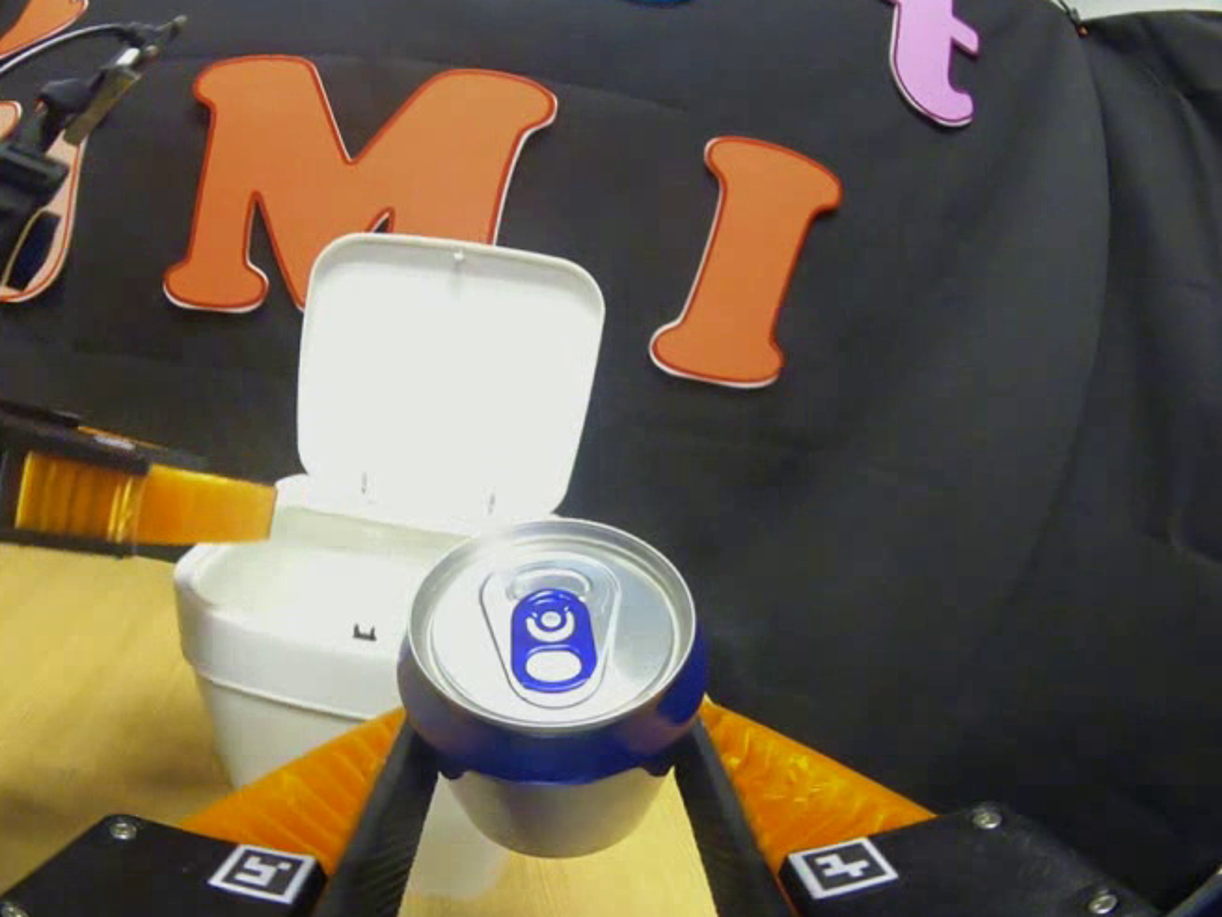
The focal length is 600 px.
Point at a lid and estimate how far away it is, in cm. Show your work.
Location: (453, 323)
Edges: (300, 364), (589, 398)
Size in the image = √((589 - 300)² + (398 - 364)²) = 291 px
Real size ≈ 18.6 cm
Distance from the camera = focal length · real size / size in the image = 600 · 18.6 / 291 = 38.4 cm
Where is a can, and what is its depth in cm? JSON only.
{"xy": [552, 653], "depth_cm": 10.8}
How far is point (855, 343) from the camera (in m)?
0.616
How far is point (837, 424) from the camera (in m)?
0.665
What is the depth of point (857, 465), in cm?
68.3
